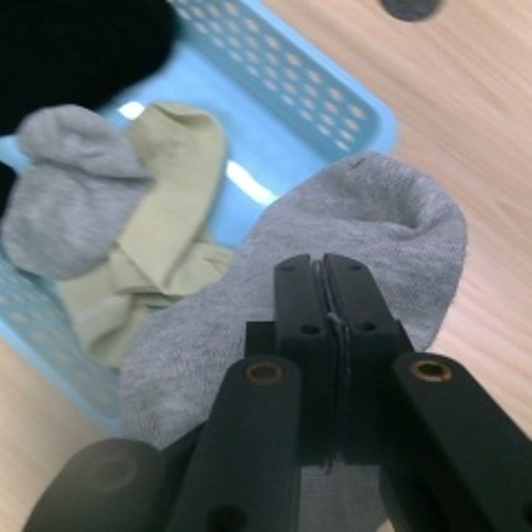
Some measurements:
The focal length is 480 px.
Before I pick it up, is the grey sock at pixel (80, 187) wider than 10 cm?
No
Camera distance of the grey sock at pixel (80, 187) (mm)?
308
